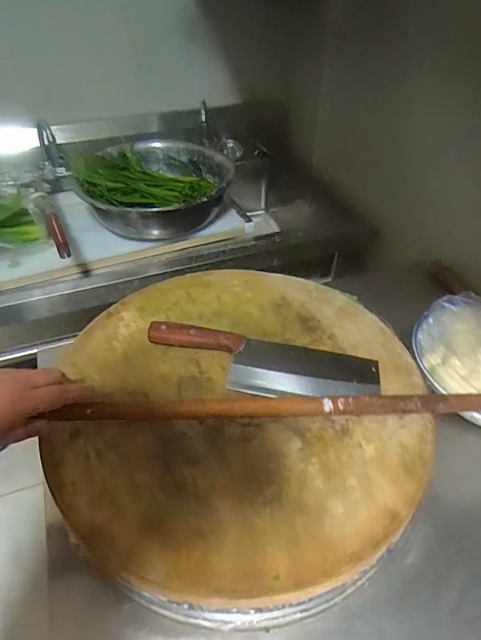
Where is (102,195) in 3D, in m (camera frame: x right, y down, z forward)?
(-0.319, -0.288, 1.014)

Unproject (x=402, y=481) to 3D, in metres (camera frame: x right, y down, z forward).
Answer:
(0.167, 0.166, 0.451)

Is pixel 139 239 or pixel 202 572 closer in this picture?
pixel 202 572

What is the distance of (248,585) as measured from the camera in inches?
15.23

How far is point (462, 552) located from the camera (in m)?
0.511

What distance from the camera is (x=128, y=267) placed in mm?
934

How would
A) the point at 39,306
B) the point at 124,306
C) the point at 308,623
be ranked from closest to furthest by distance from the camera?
the point at 308,623, the point at 124,306, the point at 39,306

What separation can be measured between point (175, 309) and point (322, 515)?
35.4cm

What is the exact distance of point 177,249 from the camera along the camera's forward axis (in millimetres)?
964

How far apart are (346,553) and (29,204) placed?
848 mm

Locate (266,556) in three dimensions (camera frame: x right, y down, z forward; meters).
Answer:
(0.024, 0.218, 0.404)

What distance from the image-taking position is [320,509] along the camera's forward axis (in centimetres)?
43.6

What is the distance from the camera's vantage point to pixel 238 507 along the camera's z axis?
439mm

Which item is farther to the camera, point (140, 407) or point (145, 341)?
point (145, 341)

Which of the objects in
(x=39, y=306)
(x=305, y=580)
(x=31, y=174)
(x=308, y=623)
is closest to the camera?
(x=305, y=580)

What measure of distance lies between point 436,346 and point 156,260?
0.590m

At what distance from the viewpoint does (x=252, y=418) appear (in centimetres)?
50.9

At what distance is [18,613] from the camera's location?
113.2 centimetres

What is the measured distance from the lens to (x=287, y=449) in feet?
1.588

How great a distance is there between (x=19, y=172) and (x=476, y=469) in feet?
3.895

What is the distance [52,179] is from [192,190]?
1.536 feet

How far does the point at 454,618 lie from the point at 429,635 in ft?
0.111

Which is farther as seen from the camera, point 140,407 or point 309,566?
point 140,407
